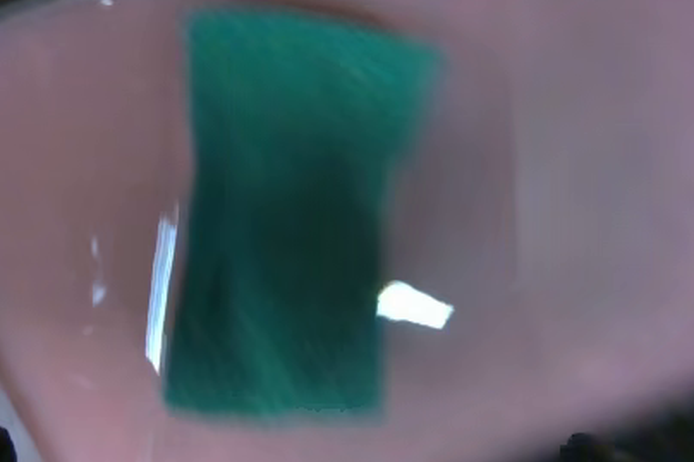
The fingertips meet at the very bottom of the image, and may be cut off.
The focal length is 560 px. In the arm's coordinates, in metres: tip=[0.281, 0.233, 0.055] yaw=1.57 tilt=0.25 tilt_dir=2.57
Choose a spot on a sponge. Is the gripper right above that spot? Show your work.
Sponge: pixel (310, 85)
Spot straight below the gripper: (253, 329)
Error right in the image ≈ 0.014 m
Error up in the image ≈ 0.064 m
Image right, in the arm's axes = (cos(yaw), sin(yaw)) = (cos(1.57), sin(1.57)) = (0.001, 1.000)
Image up, in the arm's axes = (-sin(yaw), cos(yaw)) = (-1.000, 0.001)
Move = error right · image right + error up · image up = 0.014 · (0.001, 1.000) + 0.064 · (-1.000, 0.001) = (-0.064, 0.014) m
New position = tip + move = (0.281, 0.233) + (-0.064, 0.014) = (0.217, 0.247) m
Distance to move = √((-0.064)² + 0.014²) = 0.066 m
Lined up (within 0.02 m)? 0.066 ≥ 0.02, so no
